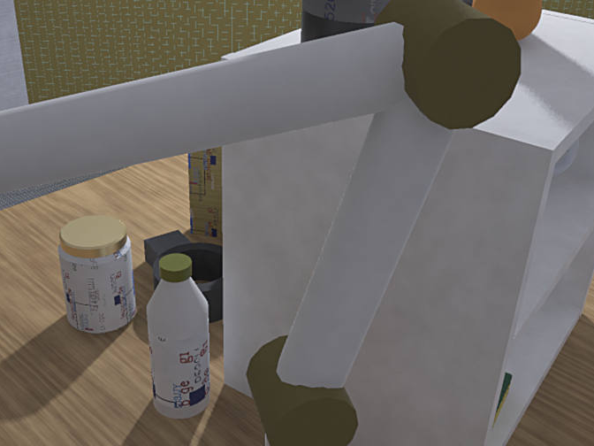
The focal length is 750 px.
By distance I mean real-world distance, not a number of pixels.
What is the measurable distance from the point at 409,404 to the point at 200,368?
21.3 cm

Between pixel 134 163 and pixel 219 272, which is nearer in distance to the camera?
pixel 134 163

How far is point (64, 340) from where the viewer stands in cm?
86.7

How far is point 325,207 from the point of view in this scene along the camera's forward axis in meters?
0.632

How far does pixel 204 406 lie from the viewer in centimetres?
78.0

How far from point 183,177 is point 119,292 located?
399 millimetres

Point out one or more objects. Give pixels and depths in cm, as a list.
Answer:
- jar [96,273]: 83.1 cm
- bottle [178,341]: 71.7 cm

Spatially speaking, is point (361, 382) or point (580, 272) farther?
point (580, 272)

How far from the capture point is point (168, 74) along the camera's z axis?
427 millimetres

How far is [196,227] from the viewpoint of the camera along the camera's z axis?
42.14 inches

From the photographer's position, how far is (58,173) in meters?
0.434

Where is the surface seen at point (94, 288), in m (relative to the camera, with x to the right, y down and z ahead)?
(-0.225, 0.073, 0.840)

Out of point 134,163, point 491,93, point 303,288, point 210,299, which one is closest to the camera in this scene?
point 491,93

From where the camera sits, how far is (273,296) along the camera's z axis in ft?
2.341

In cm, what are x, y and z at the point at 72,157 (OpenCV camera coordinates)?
(-12.6, -3.7, 42.6)

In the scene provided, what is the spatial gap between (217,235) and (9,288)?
0.922 ft

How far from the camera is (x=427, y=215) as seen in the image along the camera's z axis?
576 millimetres

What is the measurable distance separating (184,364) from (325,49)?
16.50 inches
